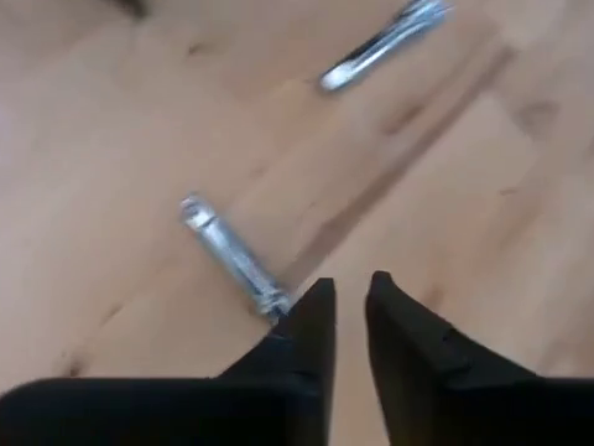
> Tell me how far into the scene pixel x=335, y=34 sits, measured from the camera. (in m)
0.189 meters
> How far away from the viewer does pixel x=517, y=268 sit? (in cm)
20.1 centimeters
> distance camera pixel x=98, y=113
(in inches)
6.2 inches
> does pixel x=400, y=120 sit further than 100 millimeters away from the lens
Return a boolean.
true
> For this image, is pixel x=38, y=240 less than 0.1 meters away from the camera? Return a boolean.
false
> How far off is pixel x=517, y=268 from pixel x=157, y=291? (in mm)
173 millimeters
